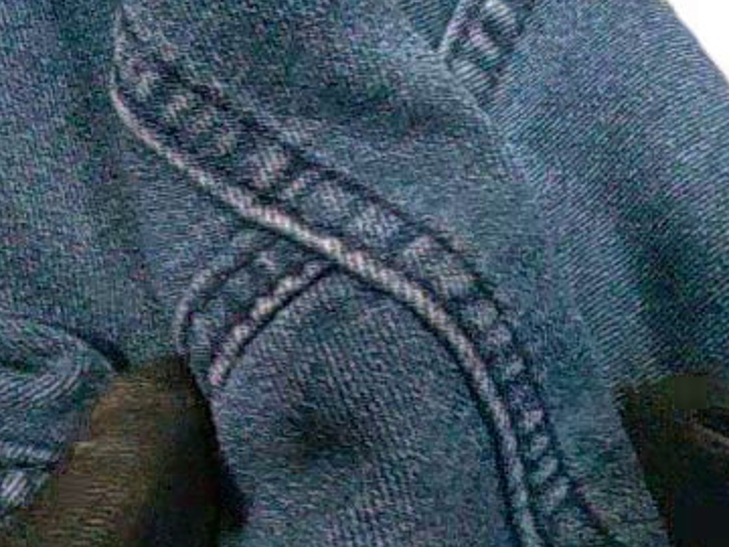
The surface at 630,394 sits 9.0 cm from the camera.
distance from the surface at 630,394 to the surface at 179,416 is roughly 4.9 cm
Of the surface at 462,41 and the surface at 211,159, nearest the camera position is the surface at 211,159.
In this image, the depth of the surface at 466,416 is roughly 8.0 cm.
